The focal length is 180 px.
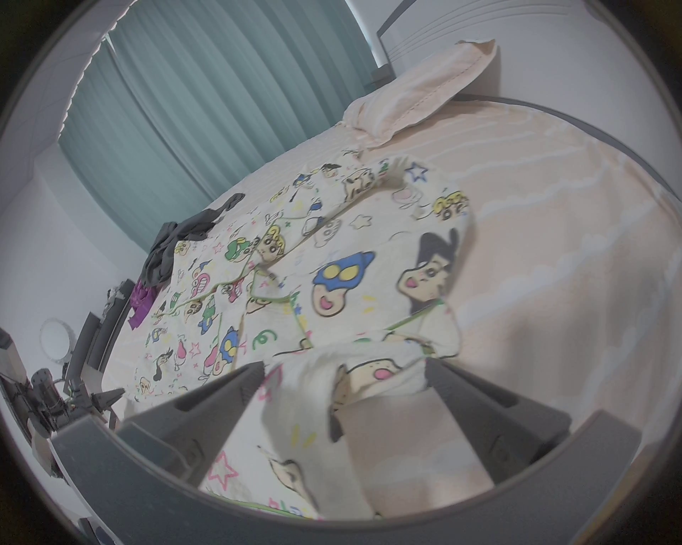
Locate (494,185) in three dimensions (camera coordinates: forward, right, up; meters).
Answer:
(0.145, 0.160, 0.090)

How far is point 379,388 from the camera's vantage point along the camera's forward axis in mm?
86

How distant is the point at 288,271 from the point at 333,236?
5.9 centimetres

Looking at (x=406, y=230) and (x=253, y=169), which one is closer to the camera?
(x=406, y=230)

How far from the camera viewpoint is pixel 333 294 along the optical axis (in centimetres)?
12.4

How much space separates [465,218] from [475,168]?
142mm

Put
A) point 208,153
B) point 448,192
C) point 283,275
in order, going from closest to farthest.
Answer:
point 448,192, point 283,275, point 208,153

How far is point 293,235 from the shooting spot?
0.223 meters

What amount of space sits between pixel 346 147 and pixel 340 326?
46.4 cm

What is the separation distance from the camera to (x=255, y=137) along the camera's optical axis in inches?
46.12

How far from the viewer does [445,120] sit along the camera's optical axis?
31.1 centimetres

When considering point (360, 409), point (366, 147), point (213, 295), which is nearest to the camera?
point (360, 409)

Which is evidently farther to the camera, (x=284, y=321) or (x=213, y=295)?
(x=213, y=295)

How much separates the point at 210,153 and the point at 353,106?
1.317m

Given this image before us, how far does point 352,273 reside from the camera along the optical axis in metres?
0.122

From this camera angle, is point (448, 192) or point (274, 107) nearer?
point (448, 192)

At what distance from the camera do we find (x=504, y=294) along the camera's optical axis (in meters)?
0.091

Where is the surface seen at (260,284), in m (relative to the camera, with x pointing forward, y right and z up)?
(0.179, -0.080, -0.012)

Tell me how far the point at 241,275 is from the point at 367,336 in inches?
7.50

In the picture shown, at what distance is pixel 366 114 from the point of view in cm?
37.2

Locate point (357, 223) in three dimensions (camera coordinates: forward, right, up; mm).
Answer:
(181, 17, 49)

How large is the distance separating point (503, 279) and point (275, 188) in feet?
1.661

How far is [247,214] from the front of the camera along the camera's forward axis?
374mm
